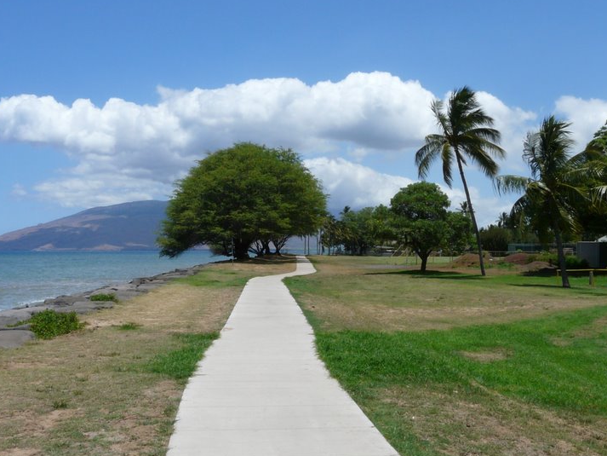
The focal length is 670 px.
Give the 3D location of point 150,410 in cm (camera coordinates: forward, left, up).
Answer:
(712, 164, -195)

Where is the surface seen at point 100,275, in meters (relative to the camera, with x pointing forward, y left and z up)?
(54.77, 16.58, -3.91)

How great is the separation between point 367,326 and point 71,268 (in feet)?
209

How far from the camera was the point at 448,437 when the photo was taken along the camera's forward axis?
20.4 ft

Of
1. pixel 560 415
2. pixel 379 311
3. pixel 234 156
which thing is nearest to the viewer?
pixel 560 415

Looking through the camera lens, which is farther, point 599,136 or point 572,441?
point 599,136

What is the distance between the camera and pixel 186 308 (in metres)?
18.5

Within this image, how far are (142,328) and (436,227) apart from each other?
26.2 metres

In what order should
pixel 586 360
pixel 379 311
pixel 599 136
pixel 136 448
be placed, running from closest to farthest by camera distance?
pixel 136 448 < pixel 586 360 < pixel 379 311 < pixel 599 136

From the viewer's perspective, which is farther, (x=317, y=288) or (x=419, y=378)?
(x=317, y=288)

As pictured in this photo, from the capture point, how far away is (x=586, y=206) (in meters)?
29.6

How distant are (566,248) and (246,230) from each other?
31.3m

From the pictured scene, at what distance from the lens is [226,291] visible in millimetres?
24133

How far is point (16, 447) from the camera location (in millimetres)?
5865

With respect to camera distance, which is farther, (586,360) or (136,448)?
(586,360)

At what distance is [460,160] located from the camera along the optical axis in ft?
120

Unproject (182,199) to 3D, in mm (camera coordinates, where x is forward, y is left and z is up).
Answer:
(53258, 9628, 2233)

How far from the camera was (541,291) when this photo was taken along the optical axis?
2529 centimetres

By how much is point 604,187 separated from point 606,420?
18577 millimetres

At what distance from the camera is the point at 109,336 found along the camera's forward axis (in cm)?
1281

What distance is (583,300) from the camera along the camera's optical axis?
2115cm

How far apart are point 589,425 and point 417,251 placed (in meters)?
33.5

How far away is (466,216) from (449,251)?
94.4 inches
